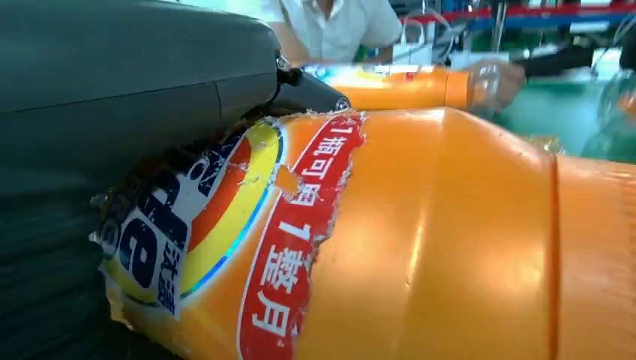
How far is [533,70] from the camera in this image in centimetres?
67.2
